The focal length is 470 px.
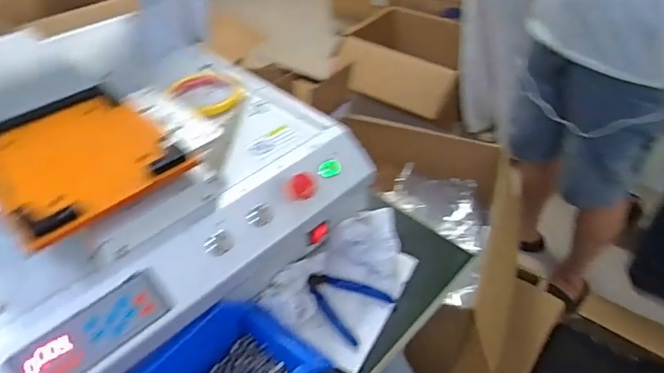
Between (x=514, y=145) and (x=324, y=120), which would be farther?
(x=514, y=145)

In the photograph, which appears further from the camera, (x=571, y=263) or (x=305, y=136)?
(x=571, y=263)

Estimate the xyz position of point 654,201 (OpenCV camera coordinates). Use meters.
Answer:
(1.107, 0.053, 1.557)

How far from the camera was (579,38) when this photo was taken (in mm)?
956

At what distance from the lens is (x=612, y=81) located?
37.91 inches

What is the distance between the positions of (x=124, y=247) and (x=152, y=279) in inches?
1.54

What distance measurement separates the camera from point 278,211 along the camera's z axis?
1.677 ft

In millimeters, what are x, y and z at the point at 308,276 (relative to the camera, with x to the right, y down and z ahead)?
(-27, 106, 582)

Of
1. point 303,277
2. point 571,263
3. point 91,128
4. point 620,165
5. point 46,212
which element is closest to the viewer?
point 46,212

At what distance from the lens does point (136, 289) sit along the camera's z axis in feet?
1.435

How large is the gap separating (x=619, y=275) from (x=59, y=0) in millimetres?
2517

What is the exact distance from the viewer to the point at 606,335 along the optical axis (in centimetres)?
106.0

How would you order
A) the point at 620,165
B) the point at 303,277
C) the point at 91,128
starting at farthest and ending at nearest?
1. the point at 620,165
2. the point at 303,277
3. the point at 91,128

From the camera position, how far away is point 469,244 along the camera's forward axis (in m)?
1.039

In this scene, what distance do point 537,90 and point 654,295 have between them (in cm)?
87.3

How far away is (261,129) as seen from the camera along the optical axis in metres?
0.594

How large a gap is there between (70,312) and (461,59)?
6.316 feet

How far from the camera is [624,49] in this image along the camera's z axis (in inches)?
35.34

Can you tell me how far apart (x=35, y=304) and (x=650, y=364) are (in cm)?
112.8

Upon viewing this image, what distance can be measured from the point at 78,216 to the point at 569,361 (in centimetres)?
101.5

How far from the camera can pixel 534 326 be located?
1.048 metres

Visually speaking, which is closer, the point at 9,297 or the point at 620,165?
the point at 9,297

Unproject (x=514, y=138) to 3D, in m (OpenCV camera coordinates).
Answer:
(0.570, -0.149, 1.429)
